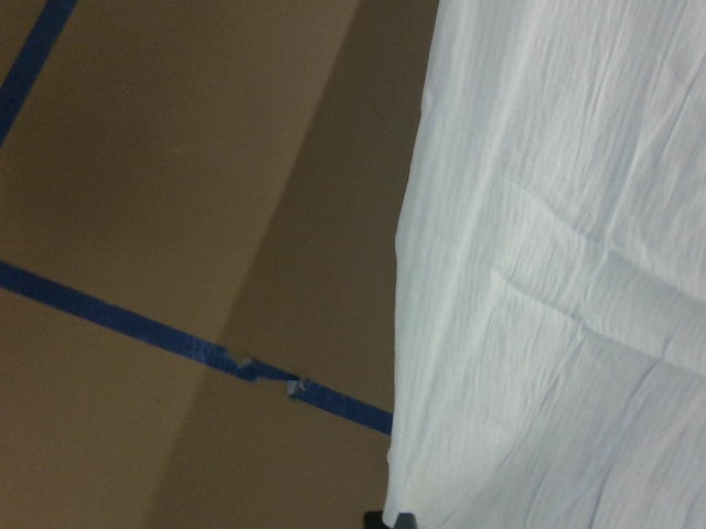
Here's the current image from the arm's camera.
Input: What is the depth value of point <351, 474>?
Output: Approx. 9.3 in
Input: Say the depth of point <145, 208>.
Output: Approx. 8.5 in
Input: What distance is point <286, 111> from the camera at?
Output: Approx. 9.0 in
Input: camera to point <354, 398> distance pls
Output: Approx. 9.3 in
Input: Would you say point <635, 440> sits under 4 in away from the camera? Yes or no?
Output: No
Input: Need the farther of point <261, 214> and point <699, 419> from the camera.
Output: Point <699, 419>
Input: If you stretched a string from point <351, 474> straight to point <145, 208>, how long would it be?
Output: Approx. 5.9 in
